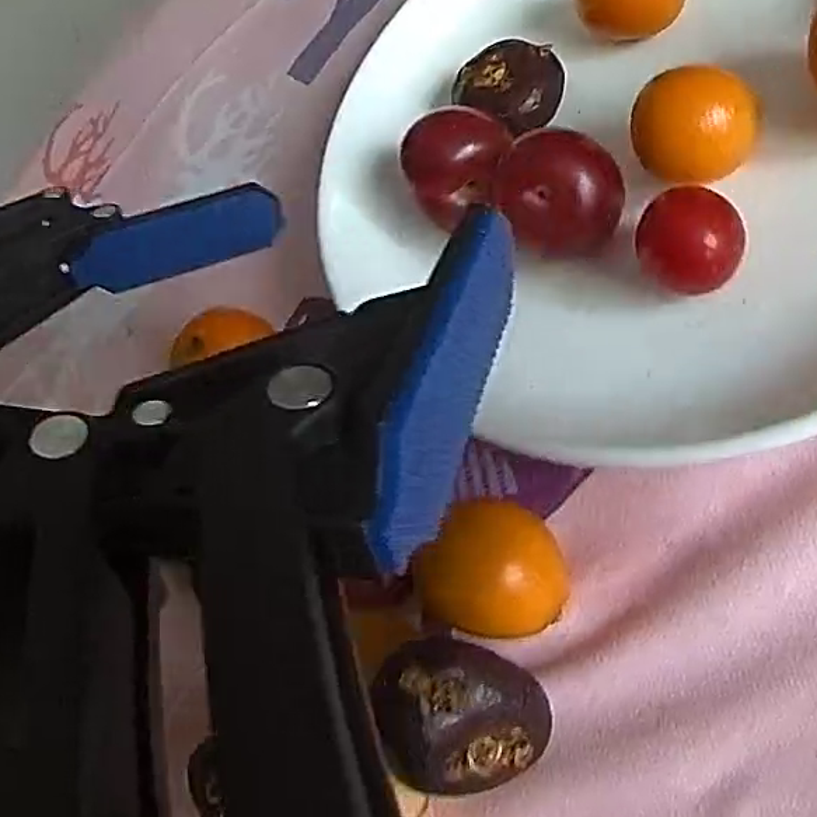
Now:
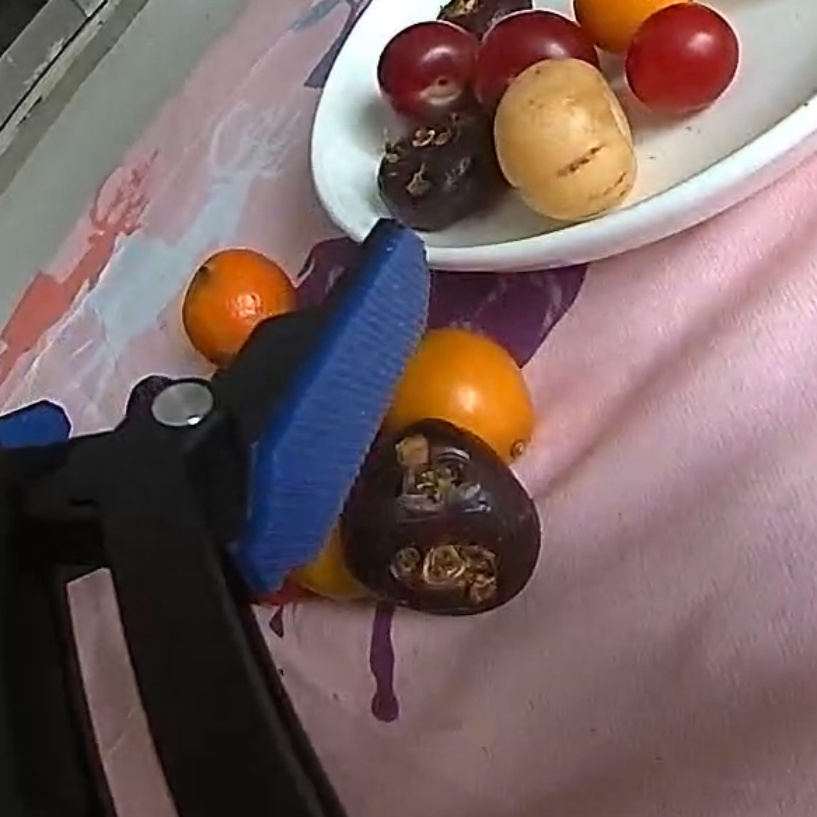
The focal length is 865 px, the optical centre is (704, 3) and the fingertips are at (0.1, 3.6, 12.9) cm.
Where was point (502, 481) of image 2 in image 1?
[510, 678]
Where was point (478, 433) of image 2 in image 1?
[482, 638]
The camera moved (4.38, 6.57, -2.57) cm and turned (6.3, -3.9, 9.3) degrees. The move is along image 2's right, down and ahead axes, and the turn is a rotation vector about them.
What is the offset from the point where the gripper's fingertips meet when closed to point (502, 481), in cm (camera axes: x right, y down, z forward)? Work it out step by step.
Match in image 1: (510, 678)
Lens distortion: too large to triangulate
Depth by eye ≈ 15.5 cm
Right of the camera ≈ -4.2 cm
Down from the camera ≈ 9.8 cm
From the fingertips = (right, down, depth) - fingertips = (-4.2, 9.8, 15.5) - (0.1, 3.6, 12.9) = (-4.3, 6.2, 2.6) cm
Between the fingers? no
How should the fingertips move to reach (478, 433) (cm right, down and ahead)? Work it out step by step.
Match in image 1: (482, 638)
Lens distortion: too large to triangulate
Depth by eye ≈ 17.2 cm
Right of the camera ≈ -5.1 cm
Down from the camera ≈ 9.6 cm
From the fingertips = (right, down, depth) - fingertips = (-5.1, 9.6, 17.2) - (0.1, 3.6, 12.9) = (-5.2, 6.0, 4.3) cm
Between the fingers? no
